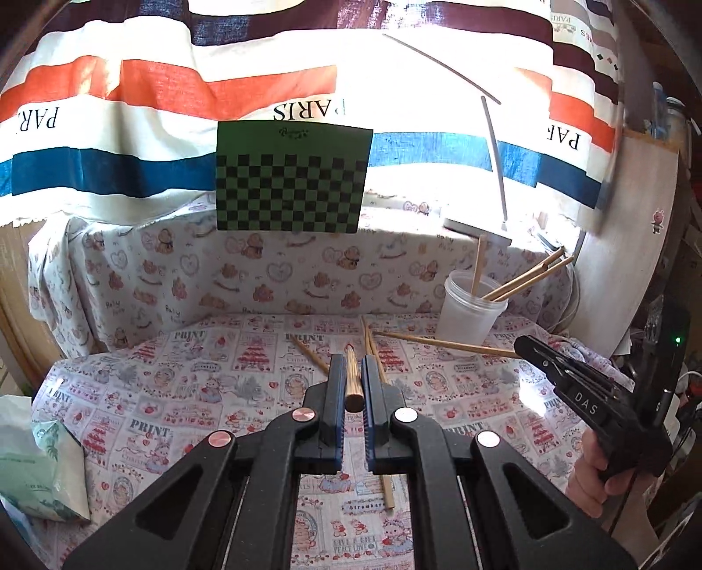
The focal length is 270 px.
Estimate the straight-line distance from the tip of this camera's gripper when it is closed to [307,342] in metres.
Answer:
0.242

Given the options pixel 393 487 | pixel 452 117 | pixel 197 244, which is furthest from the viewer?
pixel 452 117

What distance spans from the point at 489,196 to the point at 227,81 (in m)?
0.479

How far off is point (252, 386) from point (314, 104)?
16.83 inches

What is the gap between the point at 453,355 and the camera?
1.226 feet

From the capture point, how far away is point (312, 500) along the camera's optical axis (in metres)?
0.180

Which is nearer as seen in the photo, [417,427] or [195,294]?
[417,427]

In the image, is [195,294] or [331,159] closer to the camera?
[331,159]

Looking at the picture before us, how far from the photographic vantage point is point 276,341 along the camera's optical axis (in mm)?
354

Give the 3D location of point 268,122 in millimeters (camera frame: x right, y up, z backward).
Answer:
(-86, 181, -234)

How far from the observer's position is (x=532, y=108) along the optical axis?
275mm

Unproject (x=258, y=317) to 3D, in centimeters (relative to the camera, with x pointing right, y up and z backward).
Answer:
(-13.7, -3.6, -38.7)

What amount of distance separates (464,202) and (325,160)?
1.108ft

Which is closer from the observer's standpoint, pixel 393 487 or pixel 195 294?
pixel 393 487

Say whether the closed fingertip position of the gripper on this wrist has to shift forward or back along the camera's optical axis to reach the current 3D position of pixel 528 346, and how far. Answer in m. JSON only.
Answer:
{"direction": "forward", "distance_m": 0.063}

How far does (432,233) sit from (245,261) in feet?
0.895

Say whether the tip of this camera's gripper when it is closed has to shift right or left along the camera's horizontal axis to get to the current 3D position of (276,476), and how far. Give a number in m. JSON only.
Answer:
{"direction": "left", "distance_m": 0.017}

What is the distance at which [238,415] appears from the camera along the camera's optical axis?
0.244 m

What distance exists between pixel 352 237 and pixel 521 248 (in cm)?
32.5

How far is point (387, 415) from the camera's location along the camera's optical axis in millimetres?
79

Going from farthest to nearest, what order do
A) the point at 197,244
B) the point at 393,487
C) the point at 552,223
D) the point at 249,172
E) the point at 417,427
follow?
1. the point at 552,223
2. the point at 197,244
3. the point at 249,172
4. the point at 393,487
5. the point at 417,427

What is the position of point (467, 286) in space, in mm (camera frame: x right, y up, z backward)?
(184, 11, -393)

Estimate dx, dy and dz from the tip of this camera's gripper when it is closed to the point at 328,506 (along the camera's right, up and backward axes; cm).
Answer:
(-1.7, -14.8, -4.6)

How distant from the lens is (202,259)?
12.74 inches

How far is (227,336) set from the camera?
343 mm

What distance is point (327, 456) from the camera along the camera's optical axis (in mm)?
64

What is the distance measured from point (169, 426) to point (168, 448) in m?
0.028
